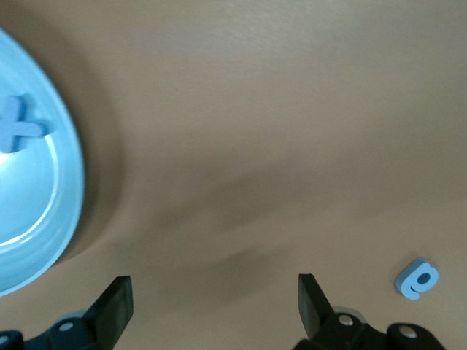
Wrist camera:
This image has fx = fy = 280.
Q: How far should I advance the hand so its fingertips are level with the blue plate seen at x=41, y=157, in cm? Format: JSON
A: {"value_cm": 3.1}
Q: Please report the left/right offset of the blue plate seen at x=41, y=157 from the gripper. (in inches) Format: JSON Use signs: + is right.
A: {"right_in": -4.6}
